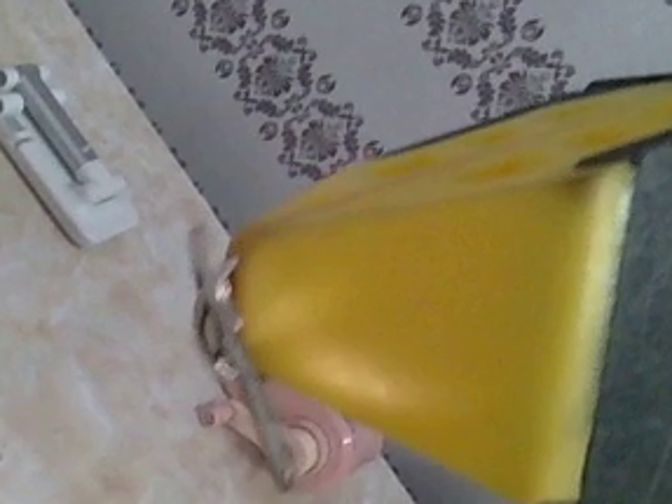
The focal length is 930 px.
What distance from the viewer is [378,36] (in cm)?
69.0

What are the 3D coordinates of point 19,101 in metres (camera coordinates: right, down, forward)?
(-0.172, -0.083, 0.493)

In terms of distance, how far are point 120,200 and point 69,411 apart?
0.161 meters

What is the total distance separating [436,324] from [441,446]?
0.040 feet

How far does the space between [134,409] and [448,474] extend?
0.346 meters

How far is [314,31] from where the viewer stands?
2.299 feet

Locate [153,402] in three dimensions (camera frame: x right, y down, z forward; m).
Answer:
(-0.095, 0.078, 0.469)

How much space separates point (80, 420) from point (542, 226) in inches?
14.13

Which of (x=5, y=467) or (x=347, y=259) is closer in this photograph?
(x=347, y=259)

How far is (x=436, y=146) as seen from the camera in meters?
0.126

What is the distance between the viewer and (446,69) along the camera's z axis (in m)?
0.681

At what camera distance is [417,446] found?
0.312 feet

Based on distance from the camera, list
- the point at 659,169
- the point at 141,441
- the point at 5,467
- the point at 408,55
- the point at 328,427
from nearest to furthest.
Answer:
the point at 659,169 → the point at 5,467 → the point at 141,441 → the point at 328,427 → the point at 408,55

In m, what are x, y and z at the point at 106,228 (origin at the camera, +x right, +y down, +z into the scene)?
(-0.128, -0.014, 0.507)

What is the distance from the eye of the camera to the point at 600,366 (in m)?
0.091

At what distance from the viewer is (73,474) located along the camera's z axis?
0.386 meters

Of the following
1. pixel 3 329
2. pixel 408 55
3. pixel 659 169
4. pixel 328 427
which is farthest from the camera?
pixel 408 55

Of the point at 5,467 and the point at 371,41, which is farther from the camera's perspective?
the point at 371,41

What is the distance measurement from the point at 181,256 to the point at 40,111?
134mm

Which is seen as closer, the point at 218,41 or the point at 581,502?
the point at 581,502

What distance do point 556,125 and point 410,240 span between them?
0.112 feet

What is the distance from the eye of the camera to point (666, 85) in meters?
0.128

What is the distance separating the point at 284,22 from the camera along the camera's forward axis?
0.706 m
